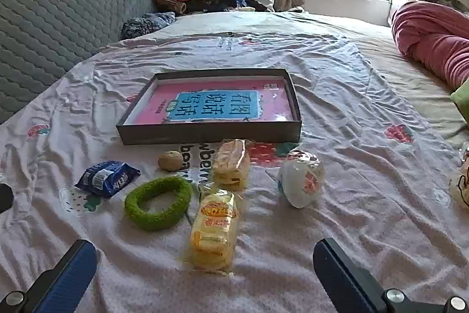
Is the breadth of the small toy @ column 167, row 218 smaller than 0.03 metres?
No
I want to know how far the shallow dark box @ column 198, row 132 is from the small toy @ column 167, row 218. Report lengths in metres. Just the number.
0.171
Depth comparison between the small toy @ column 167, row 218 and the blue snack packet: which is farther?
blue snack packet
